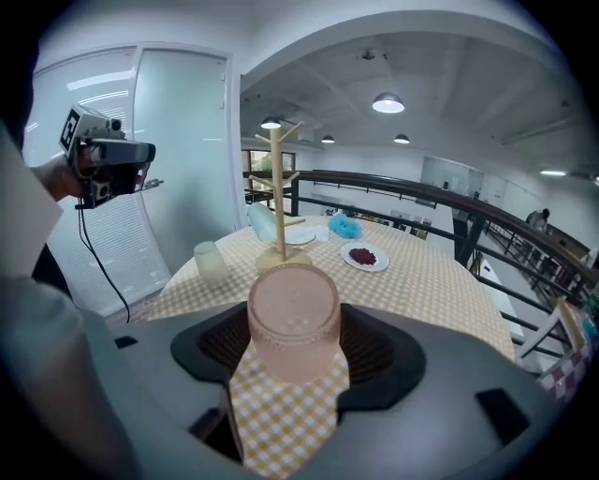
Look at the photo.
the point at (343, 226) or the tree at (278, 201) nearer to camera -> The tree at (278, 201).
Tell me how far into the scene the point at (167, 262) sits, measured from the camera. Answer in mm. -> Around 1168 millimetres.
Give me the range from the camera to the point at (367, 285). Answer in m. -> Around 0.328 metres.
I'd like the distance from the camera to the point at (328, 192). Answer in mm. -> Around 7275 millimetres.
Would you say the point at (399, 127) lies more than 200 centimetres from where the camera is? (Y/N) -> Y.
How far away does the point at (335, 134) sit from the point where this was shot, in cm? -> Around 540.3 centimetres.
